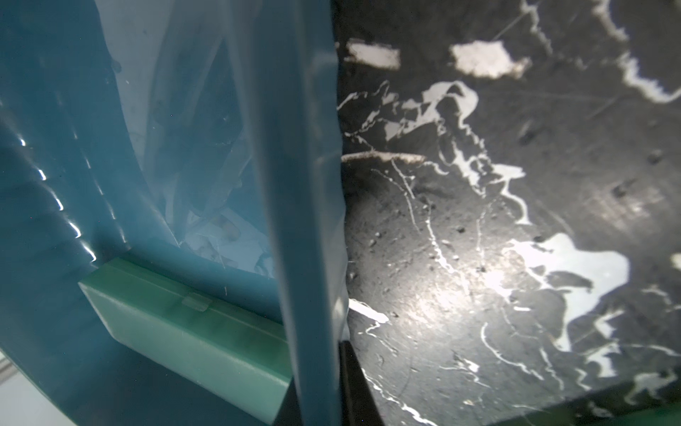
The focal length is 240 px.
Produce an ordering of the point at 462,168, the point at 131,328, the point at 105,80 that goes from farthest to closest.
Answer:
1. the point at 131,328
2. the point at 105,80
3. the point at 462,168

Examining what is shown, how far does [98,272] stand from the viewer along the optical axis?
174 millimetres

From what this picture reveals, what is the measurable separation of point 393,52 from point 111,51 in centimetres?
12.9

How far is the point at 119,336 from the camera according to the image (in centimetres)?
18.4

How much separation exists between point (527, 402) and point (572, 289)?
0.071 m

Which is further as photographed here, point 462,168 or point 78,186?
point 78,186

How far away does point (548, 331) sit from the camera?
0.345ft

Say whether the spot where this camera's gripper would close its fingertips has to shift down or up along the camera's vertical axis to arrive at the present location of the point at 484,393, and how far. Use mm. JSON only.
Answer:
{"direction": "down", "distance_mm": 41}

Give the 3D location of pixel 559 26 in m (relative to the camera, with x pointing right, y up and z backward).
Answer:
(0.065, 0.050, -0.067)

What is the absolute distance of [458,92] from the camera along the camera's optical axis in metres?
0.081

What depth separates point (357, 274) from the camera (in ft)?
0.417

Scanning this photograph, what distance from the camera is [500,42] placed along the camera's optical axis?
7.2 cm

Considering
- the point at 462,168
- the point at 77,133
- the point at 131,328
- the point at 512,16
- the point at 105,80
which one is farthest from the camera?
the point at 131,328

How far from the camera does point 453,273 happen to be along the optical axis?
0.357ft

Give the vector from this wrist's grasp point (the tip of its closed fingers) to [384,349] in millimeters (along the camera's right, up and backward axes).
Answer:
(32, -25, -49)

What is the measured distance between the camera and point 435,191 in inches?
3.81

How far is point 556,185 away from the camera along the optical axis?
0.083 meters

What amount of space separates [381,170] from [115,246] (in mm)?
202

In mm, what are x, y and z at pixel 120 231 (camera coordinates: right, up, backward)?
(-149, -11, -170)

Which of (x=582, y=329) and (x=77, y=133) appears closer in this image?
(x=582, y=329)

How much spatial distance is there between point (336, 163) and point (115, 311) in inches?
7.18

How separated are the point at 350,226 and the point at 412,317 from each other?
5.8 cm

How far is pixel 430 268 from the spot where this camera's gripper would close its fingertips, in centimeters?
5.6

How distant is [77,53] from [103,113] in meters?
0.026

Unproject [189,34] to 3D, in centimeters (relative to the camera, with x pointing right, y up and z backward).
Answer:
(-5.7, 6.8, -9.6)

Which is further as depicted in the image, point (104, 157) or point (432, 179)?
point (104, 157)

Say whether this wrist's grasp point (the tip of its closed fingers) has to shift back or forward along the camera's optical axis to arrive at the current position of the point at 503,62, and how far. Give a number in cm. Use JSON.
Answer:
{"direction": "back", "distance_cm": 2.1}
